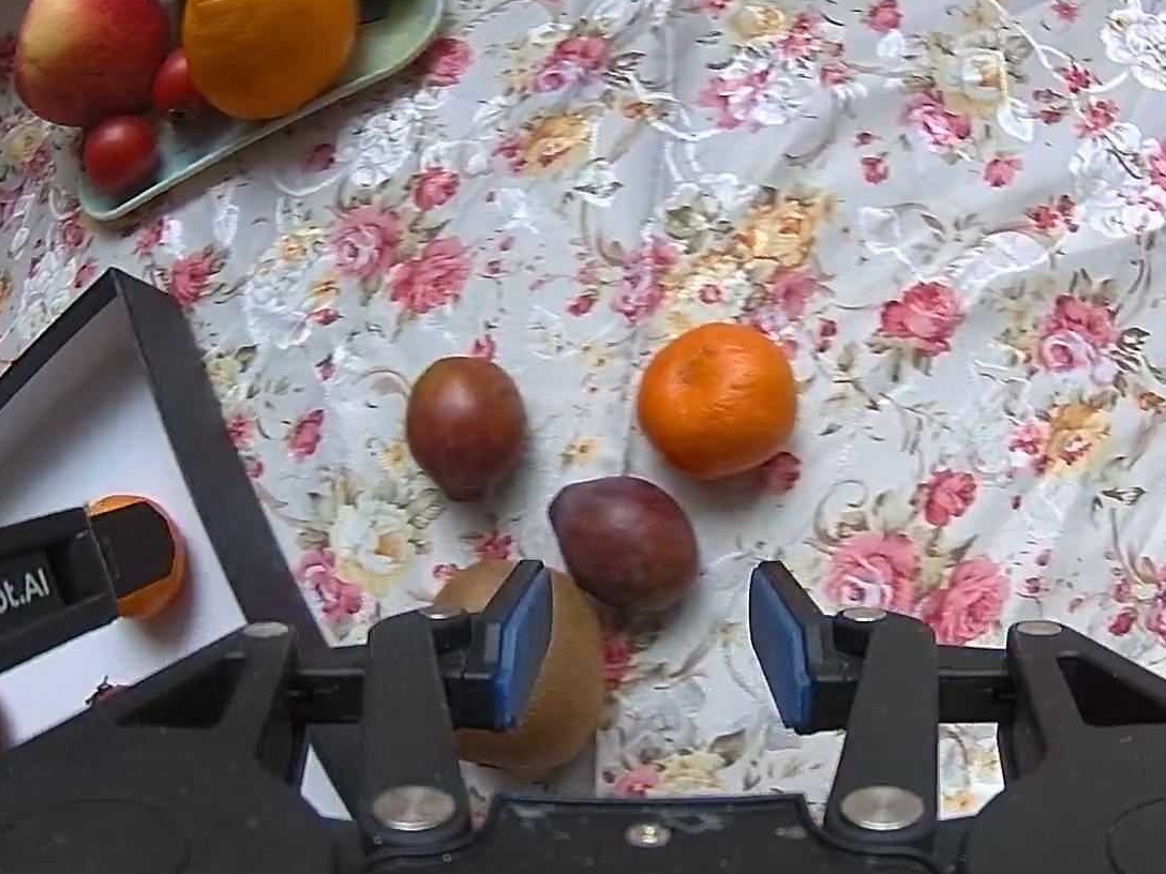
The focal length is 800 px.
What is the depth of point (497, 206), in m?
0.258
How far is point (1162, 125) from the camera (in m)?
0.233
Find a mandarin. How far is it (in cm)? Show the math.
Location: (717, 398)
Edges: (649, 439), (788, 362)
Apparent size = √((788 - 649)² + (439 - 362)²) = 159 px
Physical size ≈ 4.1 cm
Depth = focal length · physical size / apparent size = 800 · 4.1 / 159 = 20.6 cm
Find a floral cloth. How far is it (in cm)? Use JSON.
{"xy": [1027, 50], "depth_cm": 24.5}
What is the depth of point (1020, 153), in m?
0.237
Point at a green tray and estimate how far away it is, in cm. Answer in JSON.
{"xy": [402, 26], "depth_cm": 28.1}
